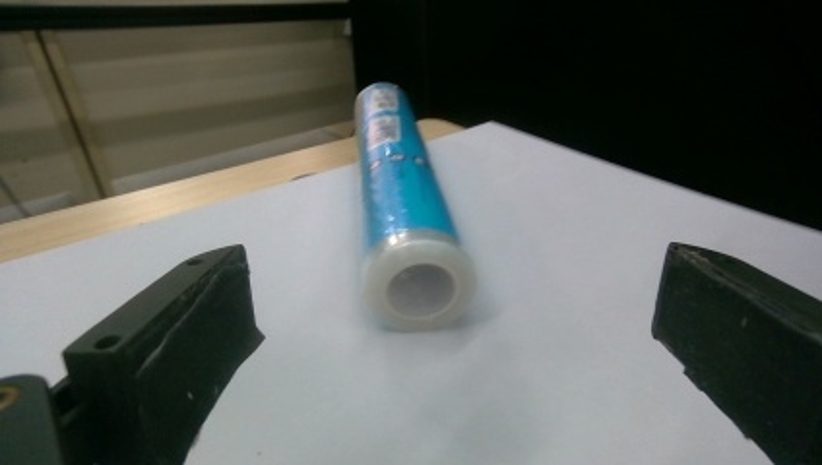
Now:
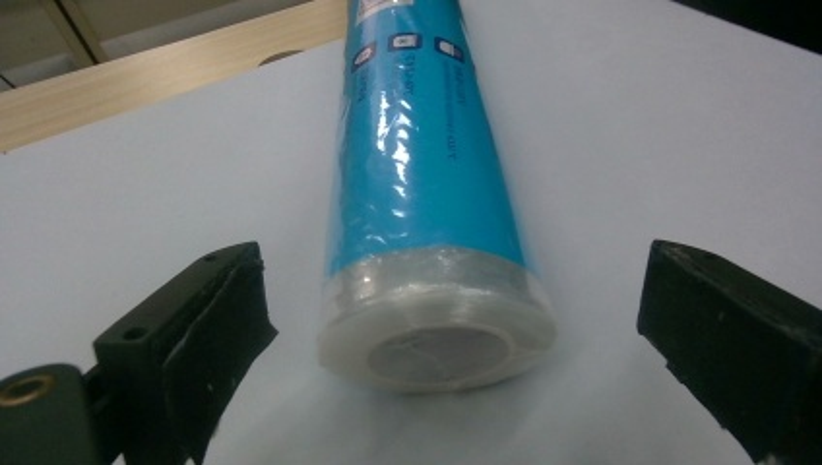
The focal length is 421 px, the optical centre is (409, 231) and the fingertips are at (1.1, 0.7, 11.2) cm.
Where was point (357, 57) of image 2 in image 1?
[371, 166]
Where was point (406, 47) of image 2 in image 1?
[397, 160]
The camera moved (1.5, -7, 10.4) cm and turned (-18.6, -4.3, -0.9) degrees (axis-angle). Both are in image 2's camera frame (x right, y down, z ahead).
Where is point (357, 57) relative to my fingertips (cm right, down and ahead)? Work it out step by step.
Same point in image 1: (371, 166)
Lens distortion: small
Corrected for the turn = (371, 166) rotated by (18.6, 4.3, 0.9) degrees = (403, 13)
Parallax in x = 403 − 357 = 46 px
Pixels from centre = 403 − 409 = -6 px
Depth = (focal length × move right − pixels from centre × move ahead) ÷ parallax = (421 × 1.5 − (-6) × 10.4) ÷ 46 = (631.5 − (-62.4)) ÷ 46 = 693.9 ÷ 46 = 15.1 cm
Right of the camera = (x − centre x) × depth ÷ focal length = (357 − 409) × 15.1 ÷ 421 = -1.9 cm
Down from the camera = (y − centre y) × depth ÷ focal length = (57 − 231) × 15.1 ÷ 421 = -6.2 cm
Offset = (right, down, depth) − fingertips = (-1.9, -6.2, 15.1) − (1.1, 0.7, 11.2) = (-3.0, -6.9, 3.9) cm
Would the fingertips close on that exact spot? no
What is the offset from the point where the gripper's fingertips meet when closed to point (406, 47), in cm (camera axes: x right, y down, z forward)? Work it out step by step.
Same point in image 1: (397, 160)
Lens distortion: small
Corrected for the turn = (397, 160) rotated by (18.6, 4.3, 0.9) degrees = (432, 5)
Parallax in y = 5 − 47 = -42 px
Pixels from centre = 5 − 231 = -226 px
Depth = (focal length × move down − pixels from centre × move ahead) ÷ parallax = (421 × (-7) − (-226) × 10.4) ÷ (-42) = (-2947 − (-2350.4)) ÷ (-42) = -596.6 ÷ (-42) = 14.2 cm
Right of the camera = (x − centre x) × depth ÷ focal length = (406 − 409) × 14.2 ÷ 421 = -0.1 cm
Down from the camera = (y − centre y) × depth ÷ focal length = (47 − 231) × 14.2 ÷ 421 = -6.2 cm
Offset = (right, down, depth) − fingertips = (-0.1, -6.2, 14.2) − (1.1, 0.7, 11.2) = (-1.2, -6.9, 3.0) cm
Would the fingertips close on that exact spot? no
